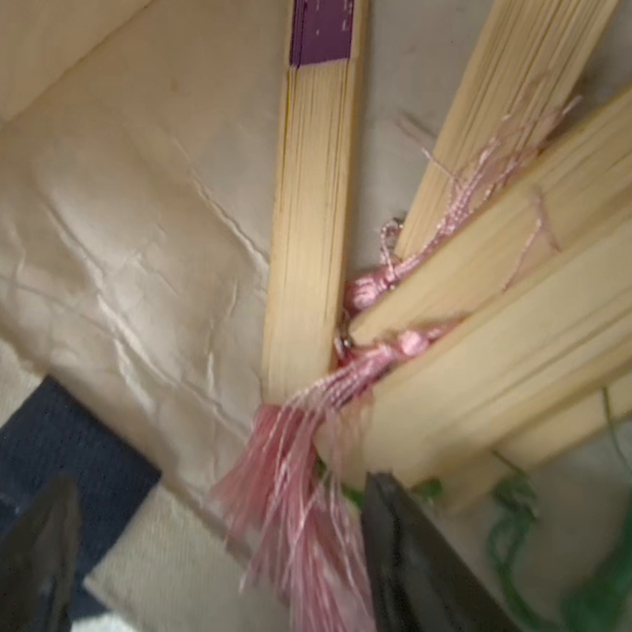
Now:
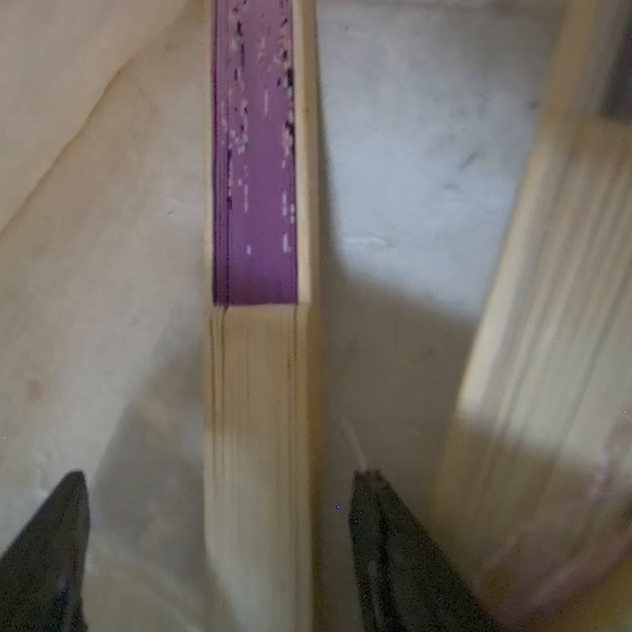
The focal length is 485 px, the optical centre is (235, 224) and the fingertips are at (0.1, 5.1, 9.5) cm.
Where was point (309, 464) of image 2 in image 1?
[349, 154]
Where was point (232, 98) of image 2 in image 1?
out of view
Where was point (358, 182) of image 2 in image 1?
[394, 8]
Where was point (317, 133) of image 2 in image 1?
out of view
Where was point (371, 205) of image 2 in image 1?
[402, 23]
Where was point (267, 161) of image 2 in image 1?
out of view
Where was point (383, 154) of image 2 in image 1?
out of view
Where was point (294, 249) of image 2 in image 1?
[350, 28]
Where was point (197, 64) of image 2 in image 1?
out of view
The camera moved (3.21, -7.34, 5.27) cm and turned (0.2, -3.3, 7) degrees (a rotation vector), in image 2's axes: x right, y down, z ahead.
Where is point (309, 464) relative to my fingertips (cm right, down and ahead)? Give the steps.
In image 1: (349, 154)
Lens distortion: small
Corrected for the turn = (349, 154) rotated by (-0.2, 3.3, -7) degrees = (369, 139)
Disparity in y = 139 - 464 = -325 px
Pixels from centre = 139 - 224 = -85 px
Depth = (focal length * move down - pixels from centre * move ahead) / disparity = (485 * (-7.34) - (-85) * 5.27) / (-325) = (-3559.9 - (-447.95)) / (-325) = -3111.95 / (-325) = 9.6 cm
Right of the camera: about 1.5 cm
Down from the camera: about 4.4 cm
From the fingertips = (right, down, depth) - fingertips = (1.5, 4.4, 9.6) - (0.1, 5.1, 9.5) = (1.4, -0.7, 0.1) cm
Between the fingers? yes
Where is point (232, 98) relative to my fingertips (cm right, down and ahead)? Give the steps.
In image 1: out of view, so can't triangulate
Depth by eye: about 13.6 cm
Right of the camera: about -0.1 cm
Down from the camera: about -3.3 cm
From the fingertips = (right, down, depth) - fingertips = (-0.1, -3.3, 13.6) - (0.1, 5.1, 9.5) = (-0.2, -8.4, 4.1) cm
Between the fingers? no
